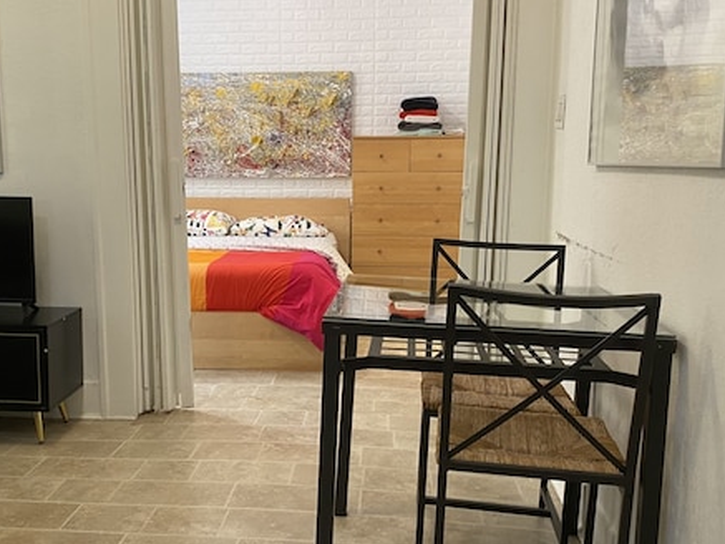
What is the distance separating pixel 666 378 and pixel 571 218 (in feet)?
3.88

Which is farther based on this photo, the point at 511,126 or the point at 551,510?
the point at 511,126

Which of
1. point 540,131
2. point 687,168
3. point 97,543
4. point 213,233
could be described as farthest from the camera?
point 213,233

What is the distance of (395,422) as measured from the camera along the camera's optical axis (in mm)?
3630

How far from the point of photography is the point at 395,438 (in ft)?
11.2

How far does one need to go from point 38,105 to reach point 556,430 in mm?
2630

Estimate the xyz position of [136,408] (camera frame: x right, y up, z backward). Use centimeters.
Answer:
(-106, -64, -355)

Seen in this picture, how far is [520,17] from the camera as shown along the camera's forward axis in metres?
3.26

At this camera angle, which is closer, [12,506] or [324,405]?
[324,405]

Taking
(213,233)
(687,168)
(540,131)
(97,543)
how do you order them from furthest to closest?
(213,233)
(540,131)
(97,543)
(687,168)

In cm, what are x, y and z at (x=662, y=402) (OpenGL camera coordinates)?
(67, -29, -179)

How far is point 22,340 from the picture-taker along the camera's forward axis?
312 centimetres

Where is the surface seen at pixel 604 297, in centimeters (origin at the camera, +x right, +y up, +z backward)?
(49, -5, -161)

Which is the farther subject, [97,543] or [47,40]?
[47,40]

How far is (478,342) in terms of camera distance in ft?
6.17

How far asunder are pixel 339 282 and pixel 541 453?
3070 millimetres

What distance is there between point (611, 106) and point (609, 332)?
81 cm

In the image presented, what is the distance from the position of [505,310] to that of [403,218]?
3652 mm

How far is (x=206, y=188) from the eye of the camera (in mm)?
6397

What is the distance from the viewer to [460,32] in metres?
6.14

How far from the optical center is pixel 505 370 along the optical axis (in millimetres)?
1864

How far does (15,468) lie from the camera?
296 centimetres

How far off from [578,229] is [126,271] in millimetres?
1940
